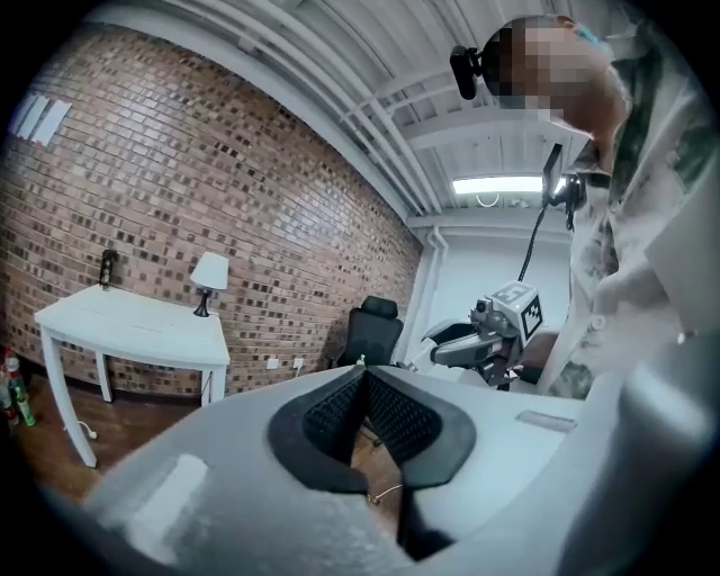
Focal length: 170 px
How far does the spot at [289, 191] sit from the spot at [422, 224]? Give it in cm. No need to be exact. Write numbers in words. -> one hundred seventy-nine centimetres
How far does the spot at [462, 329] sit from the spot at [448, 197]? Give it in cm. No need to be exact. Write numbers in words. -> two hundred sixty-one centimetres
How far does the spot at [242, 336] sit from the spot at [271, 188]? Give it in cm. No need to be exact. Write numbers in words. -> one hundred five centimetres
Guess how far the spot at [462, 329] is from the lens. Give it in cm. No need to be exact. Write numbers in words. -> twenty-six centimetres
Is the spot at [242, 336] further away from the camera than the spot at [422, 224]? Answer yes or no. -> no
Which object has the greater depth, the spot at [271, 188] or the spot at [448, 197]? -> the spot at [448, 197]
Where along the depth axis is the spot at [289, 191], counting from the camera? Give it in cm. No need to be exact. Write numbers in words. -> one hundred ten centimetres
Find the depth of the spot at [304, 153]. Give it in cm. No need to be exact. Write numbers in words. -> one hundred ten centimetres
